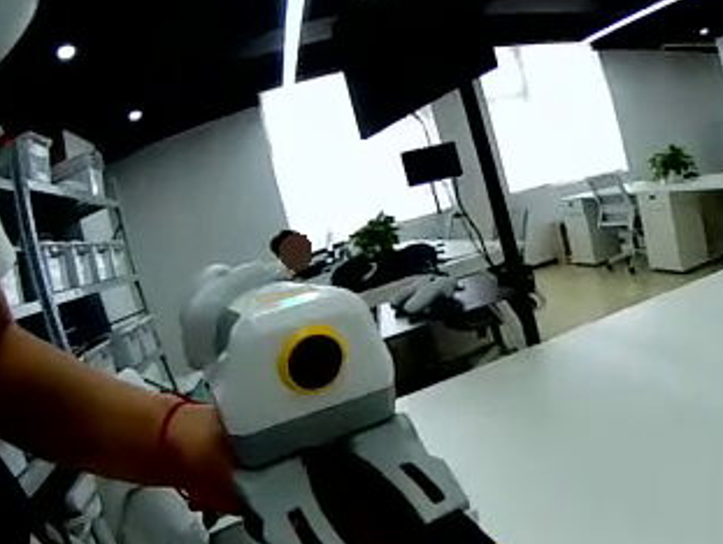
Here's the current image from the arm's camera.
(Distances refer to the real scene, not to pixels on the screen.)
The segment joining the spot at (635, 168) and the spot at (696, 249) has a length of 198 centimetres.
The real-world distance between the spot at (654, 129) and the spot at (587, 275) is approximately 234 centimetres.
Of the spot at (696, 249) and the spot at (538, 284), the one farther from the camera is the spot at (538, 284).
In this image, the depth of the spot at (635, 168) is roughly 494 centimetres.
